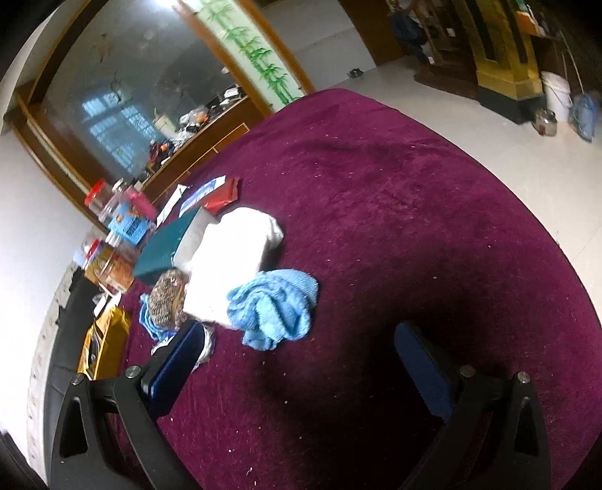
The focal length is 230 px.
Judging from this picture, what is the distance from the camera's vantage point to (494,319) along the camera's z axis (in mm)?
86

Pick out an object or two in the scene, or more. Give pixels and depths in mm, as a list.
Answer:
- blue towel (274, 309): 130 mm

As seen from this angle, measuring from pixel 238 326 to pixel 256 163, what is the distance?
1.104 ft

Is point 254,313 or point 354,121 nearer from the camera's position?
point 254,313

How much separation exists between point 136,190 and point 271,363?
2.242 ft

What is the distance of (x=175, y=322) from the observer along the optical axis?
17.7 cm

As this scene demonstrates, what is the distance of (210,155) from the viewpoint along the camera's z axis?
1090 millimetres

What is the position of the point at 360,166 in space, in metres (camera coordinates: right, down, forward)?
(0.063, -0.091, 0.223)

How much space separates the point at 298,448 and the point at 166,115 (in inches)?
61.26

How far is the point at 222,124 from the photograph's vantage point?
1.000m

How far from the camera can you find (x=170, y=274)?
0.636ft

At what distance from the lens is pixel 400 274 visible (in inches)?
5.29

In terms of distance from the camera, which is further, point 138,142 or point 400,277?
point 138,142

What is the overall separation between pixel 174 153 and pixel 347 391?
132.2cm

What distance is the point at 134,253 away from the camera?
0.474 meters

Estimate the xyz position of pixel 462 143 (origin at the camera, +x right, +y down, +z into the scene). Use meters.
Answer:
(1.063, -0.718, 1.109)

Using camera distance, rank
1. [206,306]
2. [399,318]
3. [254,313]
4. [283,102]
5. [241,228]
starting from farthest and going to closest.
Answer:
1. [283,102]
2. [241,228]
3. [206,306]
4. [254,313]
5. [399,318]

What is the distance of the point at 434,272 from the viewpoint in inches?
4.79
